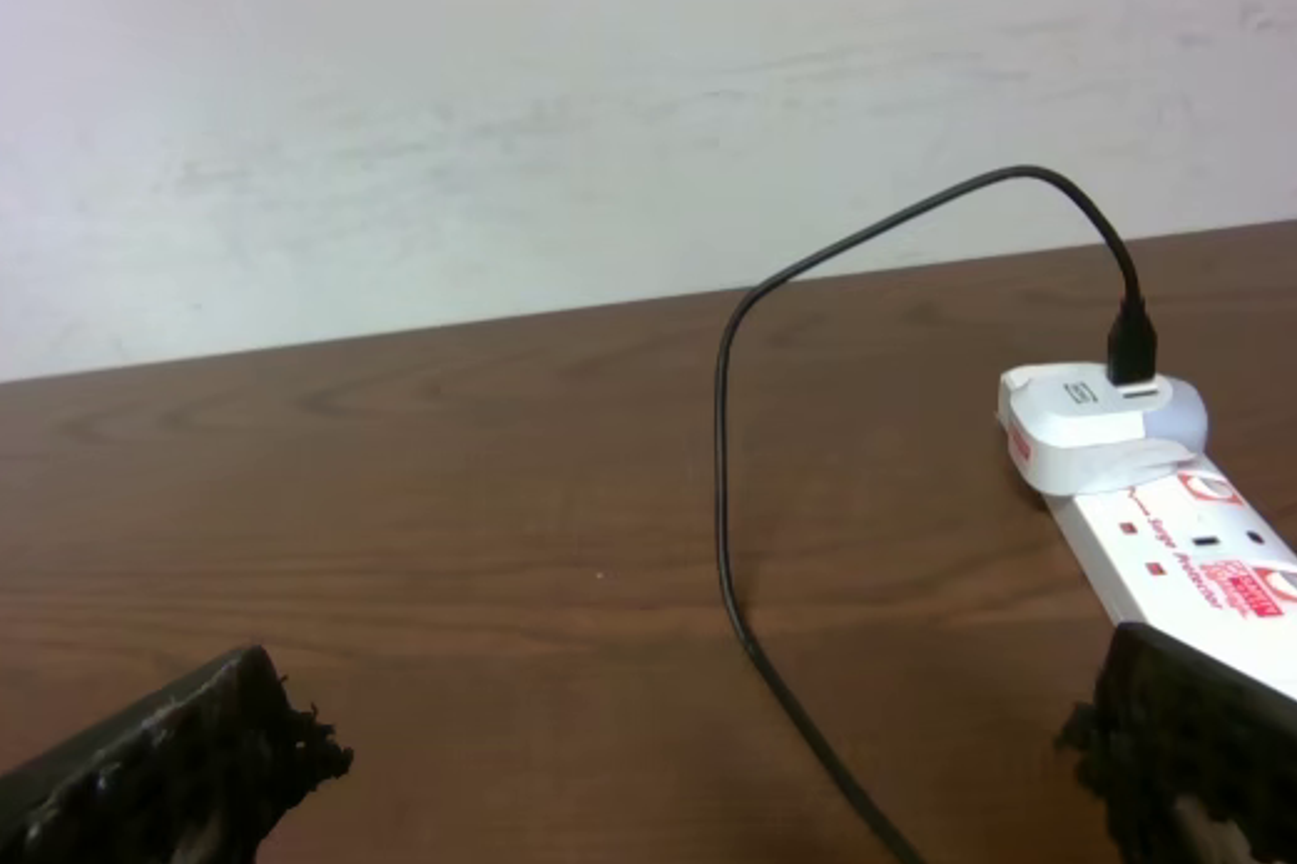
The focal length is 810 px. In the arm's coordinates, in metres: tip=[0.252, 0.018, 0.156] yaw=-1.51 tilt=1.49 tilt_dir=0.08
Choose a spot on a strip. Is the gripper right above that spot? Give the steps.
Strip: at (1228, 571)
Spot straight below the gripper: below the picture
Offset right in the picture ≈ 0.173 m
Offset up in the picture ≈ 0.158 m
Picture right, in the arm's axes = (cos(yaw), sin(yaw)) = (cos(-1.51), sin(-1.51)) = (0.061, -0.998)
Picture up, in the arm's axes = (-sin(yaw), cos(yaw)) = (0.998, 0.061)
Move = offset right * picture right + offset up * picture up = 0.173 * (0.061, -0.998) + 0.158 * (0.998, 0.061) = (0.168, -0.163) m
Goal = tip + move = (0.252, 0.018) + (0.168, -0.163) = (0.420, -0.145) m
Distance to move = sqrt(0.168^2 + (-0.163)^2) = 0.234 m
Lined up (within 0.02 m)? 0.234 >= 0.02, so no
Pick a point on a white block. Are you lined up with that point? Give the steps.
White block: at (1096, 422)
Spot straight below the gripper: below the picture
Offset right in the picture ≈ 0.148 m
Offset up in the picture ≈ 0.212 m
Picture right, in the arm's axes = (cos(yaw), sin(yaw)) = (cos(-1.51), sin(-1.51)) = (0.061, -0.998)
Picture up, in the arm's axes = (-sin(yaw), cos(yaw)) = (0.998, 0.061)
Move = offset right * picture right + offset up * picture up = 0.148 * (0.061, -0.998) + 0.212 * (0.998, 0.061) = (0.221, -0.135) m
Goal = tip + move = (0.252, 0.018) + (0.221, -0.135) = (0.473, -0.117) m
Distance to move = sqrt(0.221^2 + (-0.135)^2) = 0.259 m
Lined up (within 0.02 m)? 0.259 >= 0.02, so no
